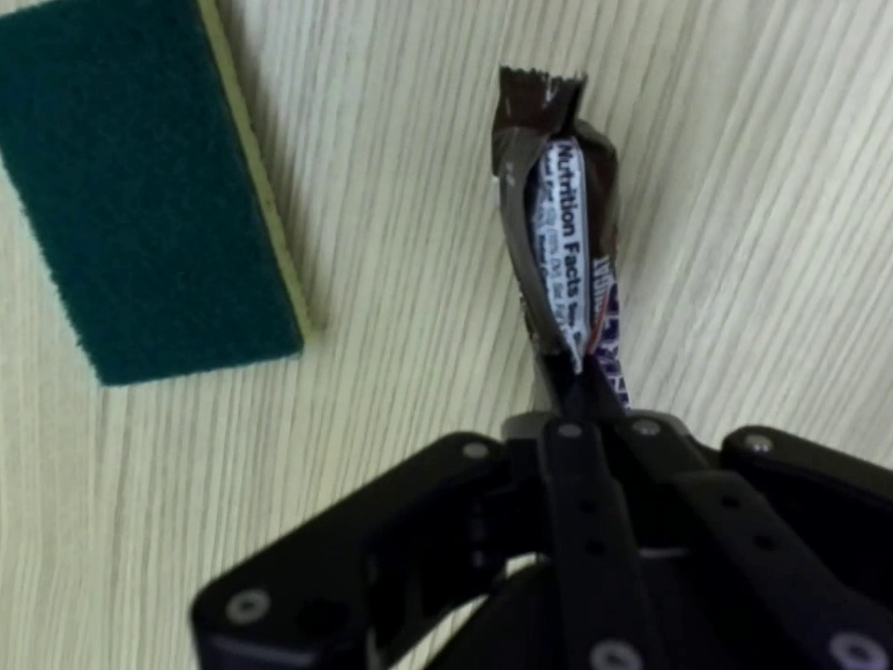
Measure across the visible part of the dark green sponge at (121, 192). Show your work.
Physical span ≈ 7.0 cm
Opposite edges: (29, 220), (259, 151)
Apparent span = √((259 − 29)² + (220 − 151)²) = 240 px
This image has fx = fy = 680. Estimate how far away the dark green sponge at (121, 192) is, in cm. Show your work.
Distance = focal length × physical span / apparent span = 680 × 7.0 / 240 = 19.8 cm
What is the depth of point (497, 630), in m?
0.081
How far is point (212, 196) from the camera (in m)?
0.191
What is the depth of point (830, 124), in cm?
18.6
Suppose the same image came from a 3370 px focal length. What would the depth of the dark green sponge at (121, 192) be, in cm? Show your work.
Distance = focal length × physical span / apparent span = 3370 × 7.0 / 240 = 98.3 cm
